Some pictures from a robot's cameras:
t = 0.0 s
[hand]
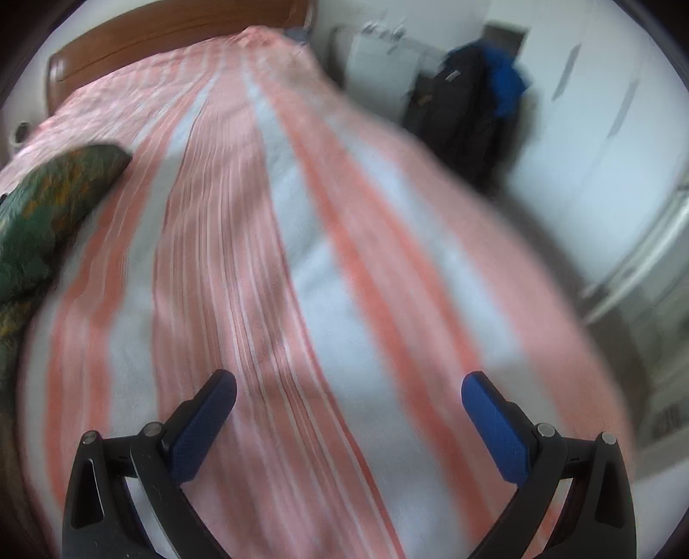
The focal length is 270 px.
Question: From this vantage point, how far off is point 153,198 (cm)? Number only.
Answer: 16.1

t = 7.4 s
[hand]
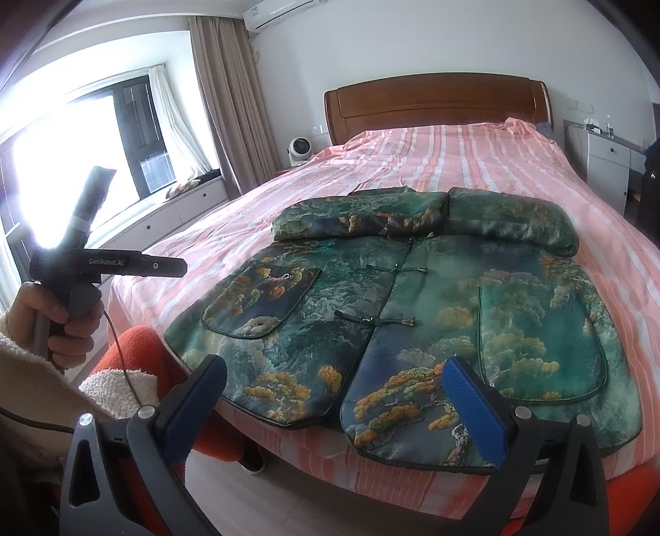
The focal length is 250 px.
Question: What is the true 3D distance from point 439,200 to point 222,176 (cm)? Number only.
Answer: 218.4

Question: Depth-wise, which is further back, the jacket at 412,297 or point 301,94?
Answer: point 301,94

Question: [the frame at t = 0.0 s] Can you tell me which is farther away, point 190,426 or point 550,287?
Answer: point 550,287

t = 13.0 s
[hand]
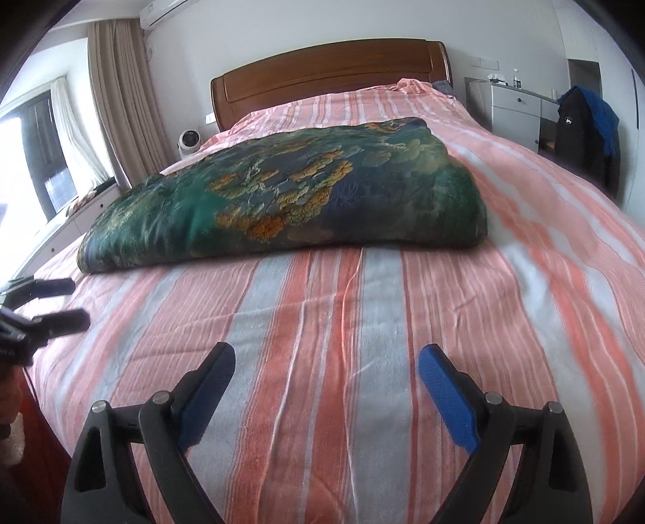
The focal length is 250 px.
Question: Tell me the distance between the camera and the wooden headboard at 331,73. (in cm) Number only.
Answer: 129.1

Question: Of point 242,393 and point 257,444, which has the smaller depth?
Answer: point 257,444

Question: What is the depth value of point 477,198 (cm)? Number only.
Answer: 15.4

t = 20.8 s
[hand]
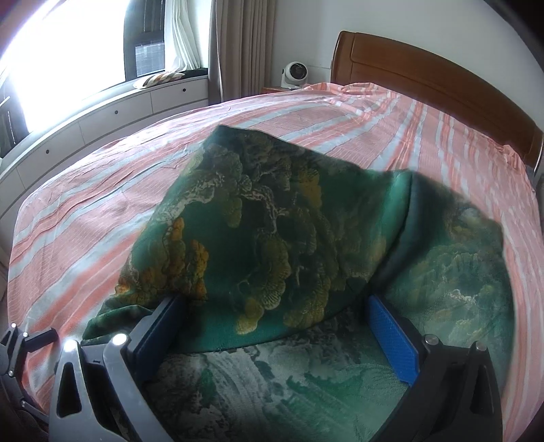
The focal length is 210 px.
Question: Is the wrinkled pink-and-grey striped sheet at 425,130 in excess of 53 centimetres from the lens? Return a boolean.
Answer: true

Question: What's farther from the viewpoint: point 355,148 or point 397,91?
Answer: point 397,91

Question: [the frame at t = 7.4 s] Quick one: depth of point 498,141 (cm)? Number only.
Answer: 115.2

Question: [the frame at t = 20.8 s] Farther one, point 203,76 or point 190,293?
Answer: point 203,76

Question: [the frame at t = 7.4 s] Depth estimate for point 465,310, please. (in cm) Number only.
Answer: 22.4

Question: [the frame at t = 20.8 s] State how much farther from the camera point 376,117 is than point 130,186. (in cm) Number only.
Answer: 45.1

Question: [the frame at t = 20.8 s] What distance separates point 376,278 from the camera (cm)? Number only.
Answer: 13.5

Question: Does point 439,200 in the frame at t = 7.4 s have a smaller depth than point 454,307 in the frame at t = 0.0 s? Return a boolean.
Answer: false

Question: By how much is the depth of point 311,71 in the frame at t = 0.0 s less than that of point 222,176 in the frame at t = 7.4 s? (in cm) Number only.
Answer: 124.6

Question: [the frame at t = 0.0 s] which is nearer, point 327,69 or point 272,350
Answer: point 272,350

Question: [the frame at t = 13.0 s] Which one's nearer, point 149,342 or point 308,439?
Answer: point 308,439

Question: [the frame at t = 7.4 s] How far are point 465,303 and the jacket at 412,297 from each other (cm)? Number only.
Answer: 5.7

